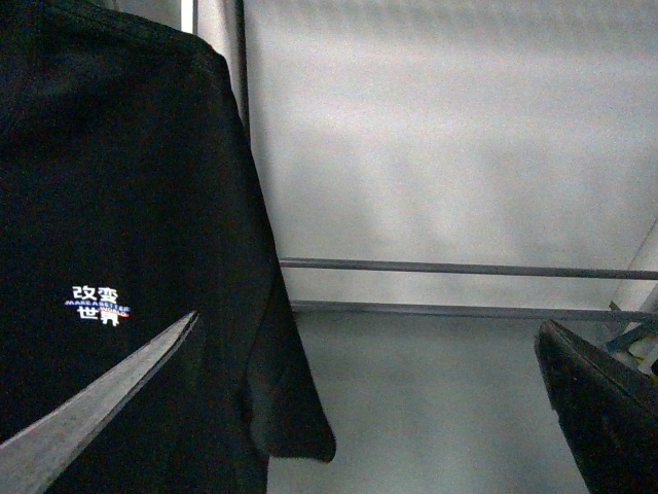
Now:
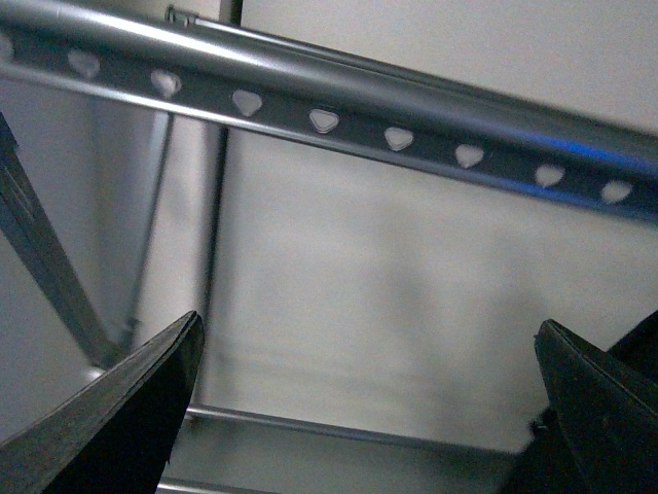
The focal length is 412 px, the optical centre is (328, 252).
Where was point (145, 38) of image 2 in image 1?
out of view
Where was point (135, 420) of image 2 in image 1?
on the gripper
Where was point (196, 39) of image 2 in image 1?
out of view
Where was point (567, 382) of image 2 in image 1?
on the gripper
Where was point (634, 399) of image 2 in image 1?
on the gripper
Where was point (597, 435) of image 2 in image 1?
on the gripper
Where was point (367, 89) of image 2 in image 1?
out of view
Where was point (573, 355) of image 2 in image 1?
on the gripper
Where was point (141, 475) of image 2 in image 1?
on the gripper
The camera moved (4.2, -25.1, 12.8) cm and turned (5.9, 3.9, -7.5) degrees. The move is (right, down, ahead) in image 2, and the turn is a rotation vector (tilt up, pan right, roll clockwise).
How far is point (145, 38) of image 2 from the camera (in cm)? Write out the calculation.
In image 1: out of view, so can't triangulate
Depth by eye ≈ 22.6 cm
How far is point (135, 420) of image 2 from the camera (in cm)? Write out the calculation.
In image 1: it moves with the camera, so can't triangulate
Depth by eye ≈ 7.2 cm
